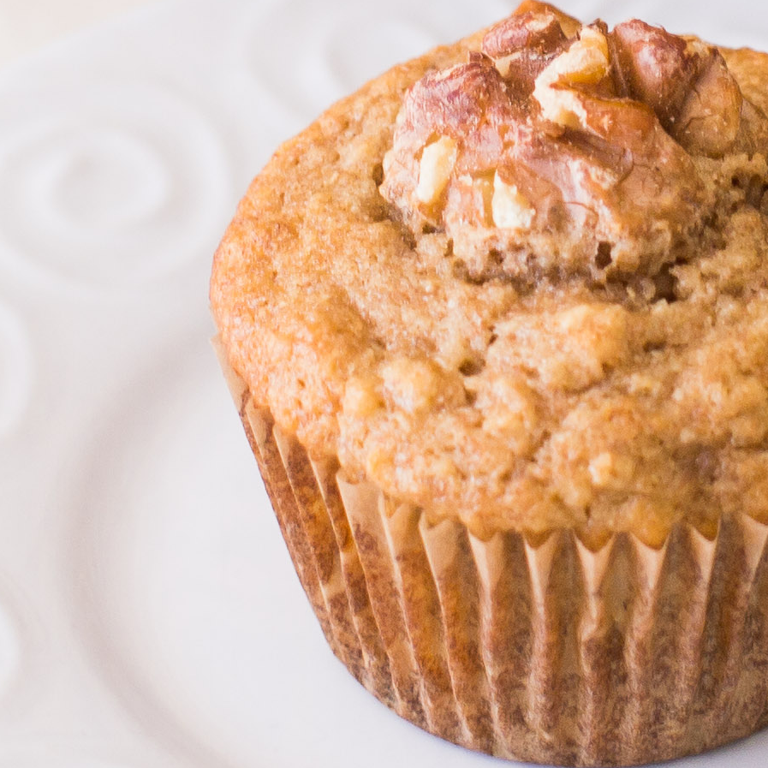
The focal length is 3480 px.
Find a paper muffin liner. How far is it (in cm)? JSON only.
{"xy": [593, 604], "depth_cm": 32.7}
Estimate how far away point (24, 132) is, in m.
0.393
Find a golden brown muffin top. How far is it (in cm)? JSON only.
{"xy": [598, 342], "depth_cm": 32.6}
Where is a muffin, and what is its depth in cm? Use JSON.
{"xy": [591, 379], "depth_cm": 32.5}
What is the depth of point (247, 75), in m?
0.404
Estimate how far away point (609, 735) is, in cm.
34.0
